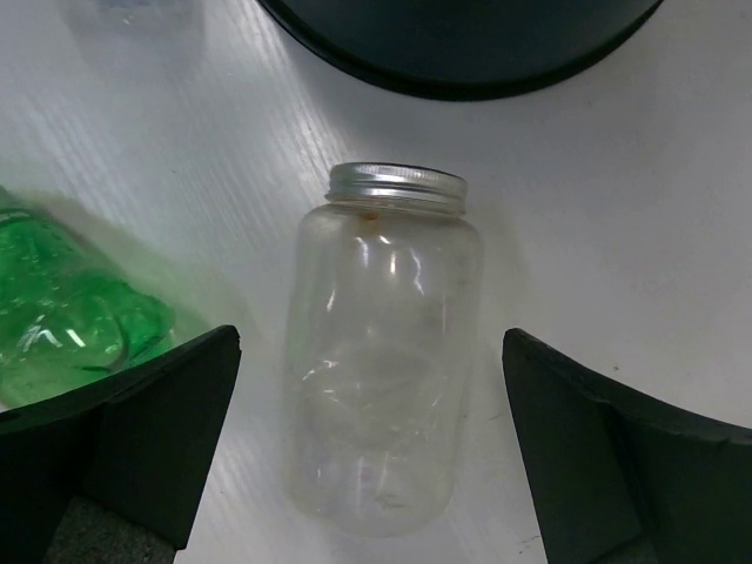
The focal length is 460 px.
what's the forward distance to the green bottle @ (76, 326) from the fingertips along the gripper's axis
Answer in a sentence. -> Along where the gripper points, the separation between its tips and the green bottle @ (76, 326) is 5 millimeters.
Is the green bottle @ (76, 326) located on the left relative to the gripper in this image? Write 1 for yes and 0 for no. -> 1
